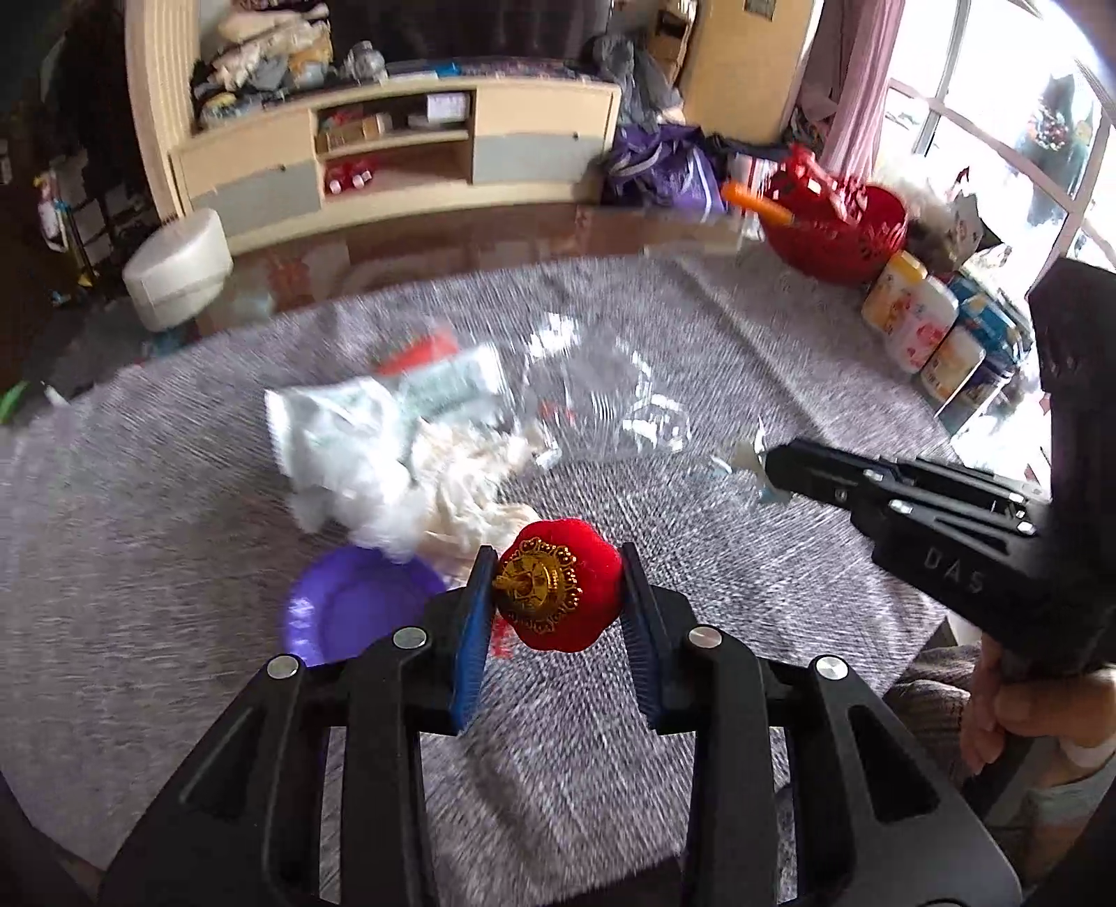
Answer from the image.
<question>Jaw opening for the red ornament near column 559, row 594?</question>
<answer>Roughly 3.3 cm.</answer>
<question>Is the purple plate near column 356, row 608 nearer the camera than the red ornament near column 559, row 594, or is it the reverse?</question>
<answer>The red ornament.</answer>
